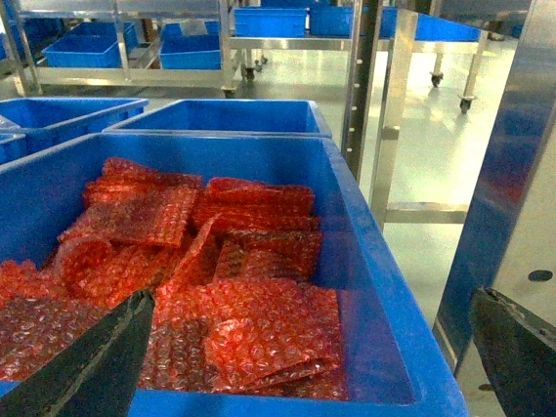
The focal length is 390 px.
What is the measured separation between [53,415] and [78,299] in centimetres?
28.1

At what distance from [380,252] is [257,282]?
119mm

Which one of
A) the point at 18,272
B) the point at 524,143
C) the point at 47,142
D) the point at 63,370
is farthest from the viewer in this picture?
the point at 47,142

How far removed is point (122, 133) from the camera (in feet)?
1.82

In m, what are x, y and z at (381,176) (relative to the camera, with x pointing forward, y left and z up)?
(0.870, -0.228, 0.071)

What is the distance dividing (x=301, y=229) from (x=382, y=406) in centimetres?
34.2

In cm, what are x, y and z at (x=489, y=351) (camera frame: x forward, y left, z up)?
(9.3, -5.0, -3.4)

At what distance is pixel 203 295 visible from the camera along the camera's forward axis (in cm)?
28.8

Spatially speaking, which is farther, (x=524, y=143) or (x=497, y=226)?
(x=497, y=226)

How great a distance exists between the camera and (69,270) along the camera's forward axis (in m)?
0.34

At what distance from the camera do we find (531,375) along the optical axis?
3.15 inches

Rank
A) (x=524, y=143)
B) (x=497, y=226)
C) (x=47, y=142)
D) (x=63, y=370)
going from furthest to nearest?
1. (x=47, y=142)
2. (x=497, y=226)
3. (x=524, y=143)
4. (x=63, y=370)

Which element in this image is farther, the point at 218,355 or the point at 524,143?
the point at 218,355

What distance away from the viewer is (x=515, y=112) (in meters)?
0.20

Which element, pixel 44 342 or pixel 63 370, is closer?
pixel 63 370

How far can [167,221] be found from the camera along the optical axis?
0.43m

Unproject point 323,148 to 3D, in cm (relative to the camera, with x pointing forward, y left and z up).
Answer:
(50.2, -5.8, 7.6)

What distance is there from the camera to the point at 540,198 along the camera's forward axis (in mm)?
192

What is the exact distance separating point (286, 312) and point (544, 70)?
202mm

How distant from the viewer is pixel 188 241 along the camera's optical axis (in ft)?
1.38

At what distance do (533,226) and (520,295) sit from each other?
0.156 feet

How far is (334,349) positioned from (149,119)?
0.62 metres

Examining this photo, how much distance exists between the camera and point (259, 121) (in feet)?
3.27
